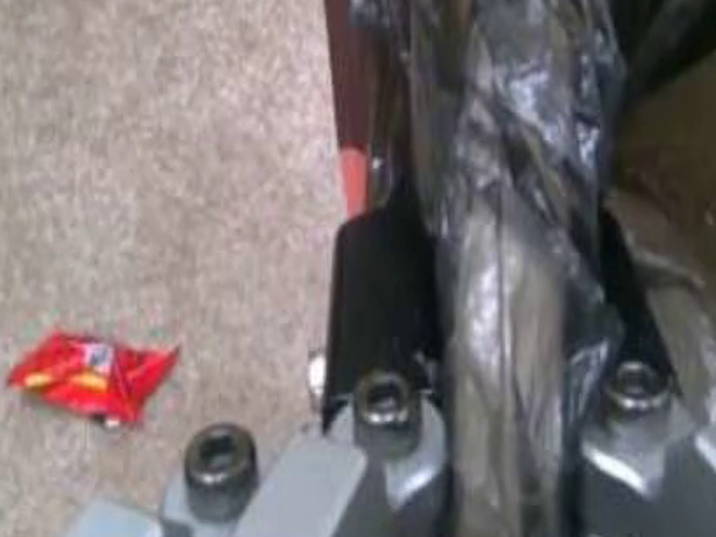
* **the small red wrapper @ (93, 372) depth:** 446mm
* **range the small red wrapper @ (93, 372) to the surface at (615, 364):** 377mm
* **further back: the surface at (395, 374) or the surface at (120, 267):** the surface at (120, 267)
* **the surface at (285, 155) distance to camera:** 544mm
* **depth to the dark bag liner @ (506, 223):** 109mm
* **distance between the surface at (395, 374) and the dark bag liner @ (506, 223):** 20mm
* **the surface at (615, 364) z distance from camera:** 109mm
